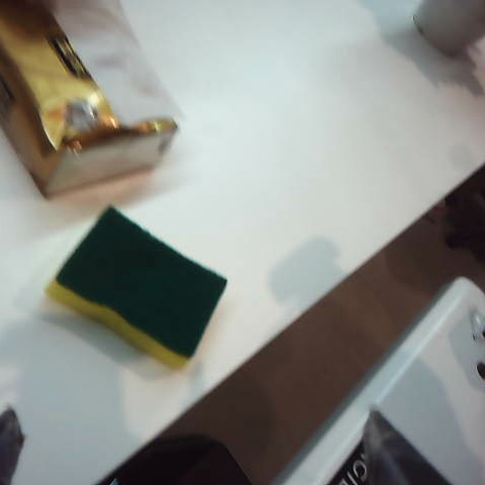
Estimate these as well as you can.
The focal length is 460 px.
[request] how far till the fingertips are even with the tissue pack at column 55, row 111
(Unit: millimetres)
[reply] 233 mm
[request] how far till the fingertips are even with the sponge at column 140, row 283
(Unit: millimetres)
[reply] 185 mm
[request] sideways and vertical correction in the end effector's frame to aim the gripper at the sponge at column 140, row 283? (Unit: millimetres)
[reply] left 55 mm / down 89 mm
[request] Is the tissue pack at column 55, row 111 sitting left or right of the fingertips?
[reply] left
